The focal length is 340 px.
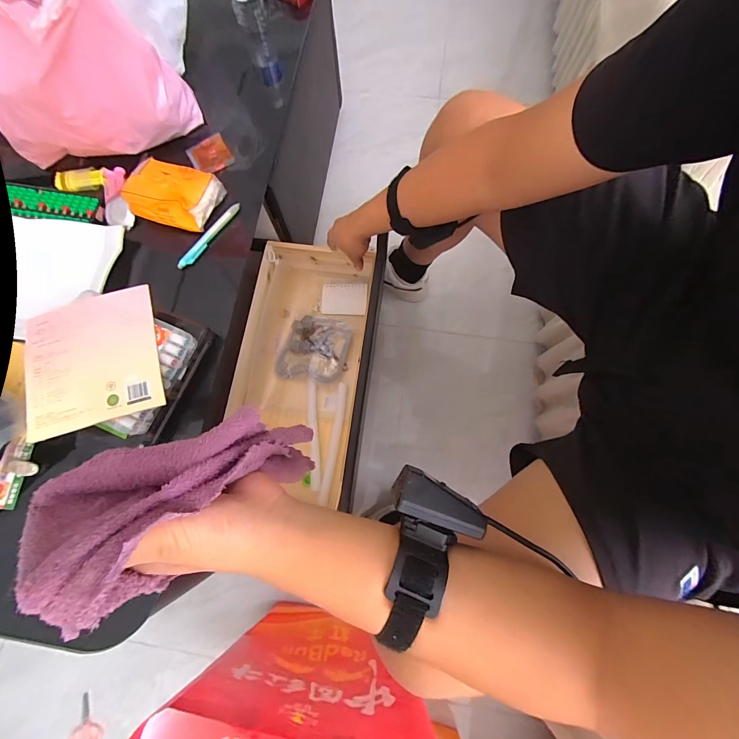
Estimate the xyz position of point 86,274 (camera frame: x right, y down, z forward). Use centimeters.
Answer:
(-45.3, -15.2, 54.1)

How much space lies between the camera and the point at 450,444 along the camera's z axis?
0.864 meters

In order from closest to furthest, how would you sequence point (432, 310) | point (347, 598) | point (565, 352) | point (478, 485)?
point (347, 598) → point (565, 352) → point (478, 485) → point (432, 310)

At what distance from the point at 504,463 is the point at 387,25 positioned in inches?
54.62

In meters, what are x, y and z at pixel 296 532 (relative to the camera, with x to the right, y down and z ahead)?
(-0.047, 0.106, 0.219)

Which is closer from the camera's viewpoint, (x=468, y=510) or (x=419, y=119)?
(x=468, y=510)

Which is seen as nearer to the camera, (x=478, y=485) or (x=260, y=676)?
(x=260, y=676)

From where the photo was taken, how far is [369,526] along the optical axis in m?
0.246

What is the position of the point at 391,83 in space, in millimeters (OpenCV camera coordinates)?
(70, -893, 1055)

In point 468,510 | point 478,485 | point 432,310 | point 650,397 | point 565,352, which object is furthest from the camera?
point 432,310

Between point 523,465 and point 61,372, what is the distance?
605 millimetres

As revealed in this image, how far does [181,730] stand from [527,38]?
5.844 ft

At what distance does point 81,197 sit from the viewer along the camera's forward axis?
547mm

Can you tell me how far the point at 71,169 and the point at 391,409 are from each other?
0.786 m

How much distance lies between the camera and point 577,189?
30.1cm

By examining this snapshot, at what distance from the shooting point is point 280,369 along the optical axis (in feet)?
2.324

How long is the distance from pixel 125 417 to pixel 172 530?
306mm

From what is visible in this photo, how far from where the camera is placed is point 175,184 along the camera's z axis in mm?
510

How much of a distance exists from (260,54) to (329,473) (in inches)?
37.13

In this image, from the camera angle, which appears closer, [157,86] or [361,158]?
[157,86]

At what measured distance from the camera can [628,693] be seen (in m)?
0.182

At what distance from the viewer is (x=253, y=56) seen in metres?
0.775

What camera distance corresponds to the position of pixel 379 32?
1088mm
